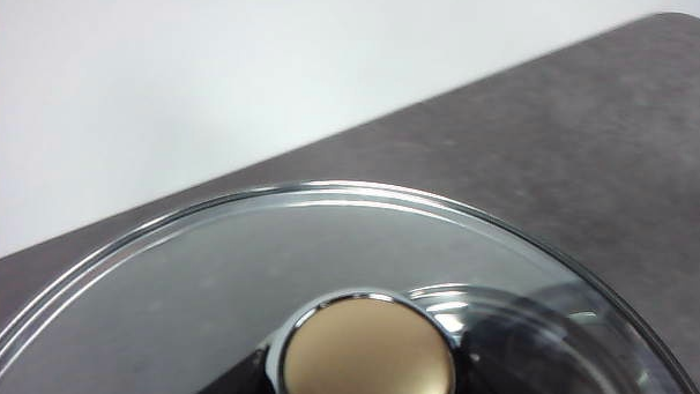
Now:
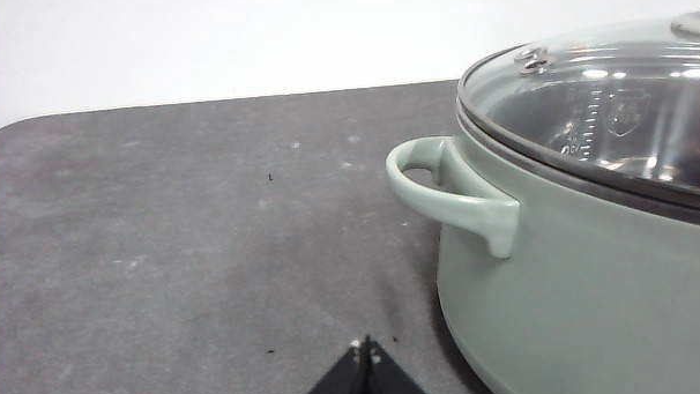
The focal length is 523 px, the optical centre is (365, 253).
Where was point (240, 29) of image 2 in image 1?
[61, 179]
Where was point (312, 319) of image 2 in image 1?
out of view
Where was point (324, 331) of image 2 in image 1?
out of view
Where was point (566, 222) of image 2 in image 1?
out of view
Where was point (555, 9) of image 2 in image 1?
[360, 78]
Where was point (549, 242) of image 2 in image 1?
out of view
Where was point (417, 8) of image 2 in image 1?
[233, 112]
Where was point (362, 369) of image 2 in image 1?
on the gripper
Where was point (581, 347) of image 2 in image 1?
out of view
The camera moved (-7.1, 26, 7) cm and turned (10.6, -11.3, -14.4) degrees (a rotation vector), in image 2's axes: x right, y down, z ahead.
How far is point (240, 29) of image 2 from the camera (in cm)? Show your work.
Match in image 1: (61, 179)
Lens distortion: small
Without the rotation = (61, 179) rotated by (-10.6, 11.3, 14.4) degrees = (203, 224)
Shift in y = 224 - 29 = 195 px
Pixels from centre = 224 - 253 = -29 px
Depth = (focal length · move down - pixels from centre · move ahead) / shift = (523 · 26 - (-29) · 7) / 195 = (13598 - (-203)) / 195 = 13801 / 195 = 70.8 cm
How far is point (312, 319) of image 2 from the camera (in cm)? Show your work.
Match in image 1: out of view, so can't triangulate
Depth by eye ≈ 33.3 cm
